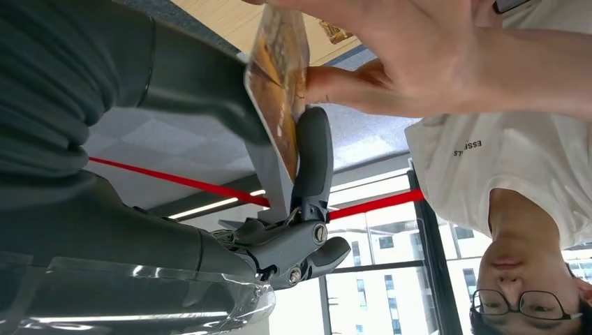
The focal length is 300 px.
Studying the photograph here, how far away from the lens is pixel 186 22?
1.417 m

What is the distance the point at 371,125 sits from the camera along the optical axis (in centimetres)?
285.1

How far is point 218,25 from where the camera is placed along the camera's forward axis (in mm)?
486

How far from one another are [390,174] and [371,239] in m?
0.901

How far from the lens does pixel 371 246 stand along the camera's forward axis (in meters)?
3.947

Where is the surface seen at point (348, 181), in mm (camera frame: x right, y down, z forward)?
(738, 132, 4131)

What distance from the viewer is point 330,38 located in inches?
21.29

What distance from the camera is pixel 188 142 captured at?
279.9cm

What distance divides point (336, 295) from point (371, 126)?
2242 mm

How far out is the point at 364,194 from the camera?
416.3cm

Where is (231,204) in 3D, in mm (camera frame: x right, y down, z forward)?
(-838, 431, 3972)

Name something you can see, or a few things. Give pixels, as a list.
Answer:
- card [279,91]

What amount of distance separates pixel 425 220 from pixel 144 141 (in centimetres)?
298.9

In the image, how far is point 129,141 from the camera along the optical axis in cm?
268.0

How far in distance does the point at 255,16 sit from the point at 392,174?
3.623 m
